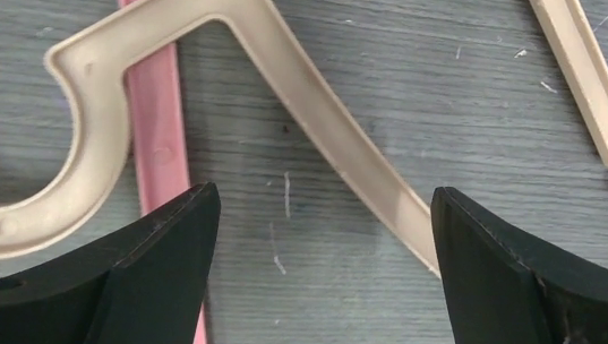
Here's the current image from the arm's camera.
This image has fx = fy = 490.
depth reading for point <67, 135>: 17 cm
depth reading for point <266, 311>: 19 cm
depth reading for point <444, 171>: 18 cm
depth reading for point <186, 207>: 12 cm
